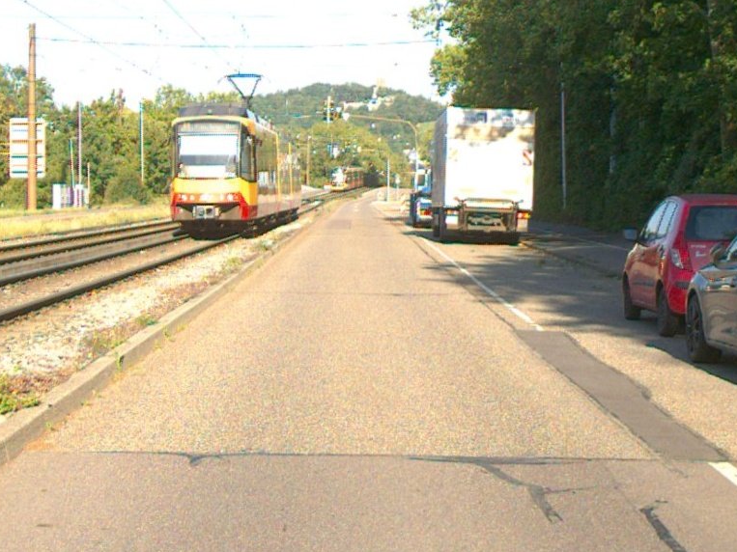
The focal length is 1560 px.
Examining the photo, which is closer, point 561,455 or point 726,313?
point 561,455

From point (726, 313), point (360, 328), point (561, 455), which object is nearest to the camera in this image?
point (561, 455)

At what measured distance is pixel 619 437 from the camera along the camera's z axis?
390 inches

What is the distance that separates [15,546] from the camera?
665cm

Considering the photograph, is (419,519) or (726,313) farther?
(726,313)

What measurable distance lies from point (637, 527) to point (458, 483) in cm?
133

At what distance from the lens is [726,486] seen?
27.2 feet

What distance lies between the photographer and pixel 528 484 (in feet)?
26.9

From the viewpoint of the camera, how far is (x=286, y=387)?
12.0 m

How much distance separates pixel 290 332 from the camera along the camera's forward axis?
1656 centimetres

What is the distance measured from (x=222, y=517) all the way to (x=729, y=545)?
89.0 inches

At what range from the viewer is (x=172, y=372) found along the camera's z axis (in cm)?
1287

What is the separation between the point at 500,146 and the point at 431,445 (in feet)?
119

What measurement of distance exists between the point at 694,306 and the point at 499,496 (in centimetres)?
744

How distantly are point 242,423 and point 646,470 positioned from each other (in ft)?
9.06

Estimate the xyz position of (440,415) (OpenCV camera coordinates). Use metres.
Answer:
(0.49, 0.90, 10.68)

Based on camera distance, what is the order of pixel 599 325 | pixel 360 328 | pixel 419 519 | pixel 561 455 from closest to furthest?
pixel 419 519 → pixel 561 455 → pixel 360 328 → pixel 599 325

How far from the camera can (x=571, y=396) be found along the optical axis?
11.9m

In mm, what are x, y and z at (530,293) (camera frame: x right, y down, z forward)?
(2502, 256, 24196)

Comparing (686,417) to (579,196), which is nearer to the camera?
(686,417)

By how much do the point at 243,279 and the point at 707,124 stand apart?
61.7 ft

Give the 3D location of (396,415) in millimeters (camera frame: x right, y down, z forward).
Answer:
(190, 898, 10631)

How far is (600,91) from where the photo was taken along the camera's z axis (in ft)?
178
